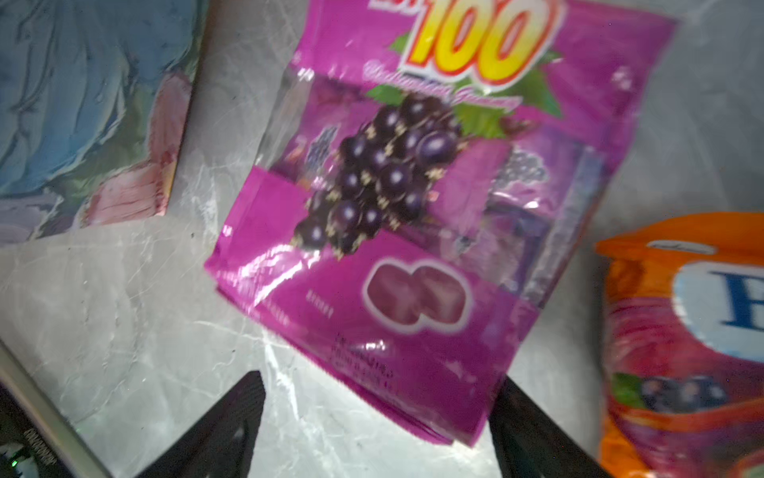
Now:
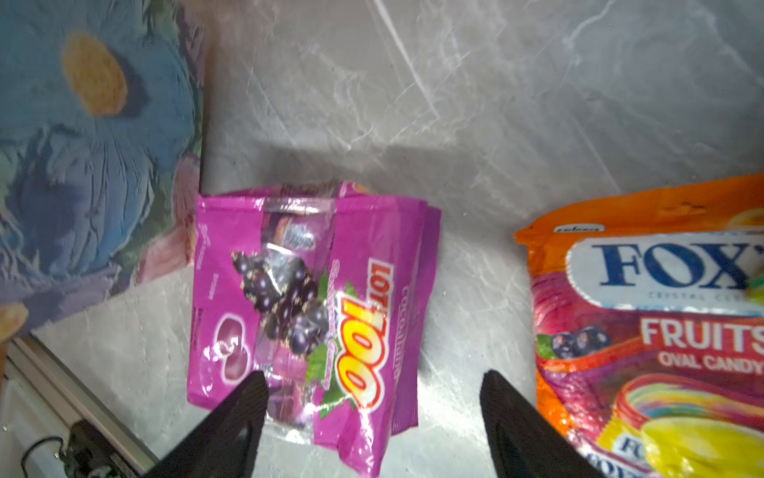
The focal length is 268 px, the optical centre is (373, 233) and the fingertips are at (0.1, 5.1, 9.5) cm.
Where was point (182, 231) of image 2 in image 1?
[155, 170]
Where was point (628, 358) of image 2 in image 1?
[749, 425]
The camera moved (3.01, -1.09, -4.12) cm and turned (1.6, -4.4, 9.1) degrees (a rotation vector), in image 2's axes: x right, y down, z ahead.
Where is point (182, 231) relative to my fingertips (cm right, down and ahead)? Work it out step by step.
Same point in image 1: (155, 170)
Lens distortion: small, but non-square pixels can throw off triangulation
Depth ≈ 24.4 cm
Right of the camera = (x − centre x) × depth / focal length = (182 − 373) × 24.4 / 268 = -17.4 cm
Down from the camera = (y − centre y) × depth / focal length = (231 − 233) × 24.4 / 268 = -0.2 cm
From the fingertips = (right, down, depth) − fingertips = (-17.4, -0.2, 24.4) − (0.1, 5.1, 9.5) = (-17.5, -5.3, 14.9) cm
Is that point where the fingertips would close? no
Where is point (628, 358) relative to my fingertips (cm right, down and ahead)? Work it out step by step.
Same point in image 1: (749, 425)
Lens distortion: small
Corrected for the turn = (749, 425) rotated by (-1.6, 4.4, -9.1) degrees = (858, 389)
Shift in x = 858 − 628 = 230 px
Pixels from centre = 858 − 373 = 485 px
Depth = (focal length × move right − pixels from centre × move ahead) / shift = (268 × 3.01 − 485 × (-4.12)) / 230 = (806.68 − (-1998.2)) / 230 = 2804.88 / 230 = 12.2 cm
Right of the camera ≈ 11.6 cm
Down from the camera ≈ 5.3 cm
From the fingertips = (right, down, depth) − fingertips = (11.6, 5.3, 12.2) − (0.1, 5.1, 9.5) = (11.5, 0.2, 2.7) cm
Is that point where the fingertips would close? no
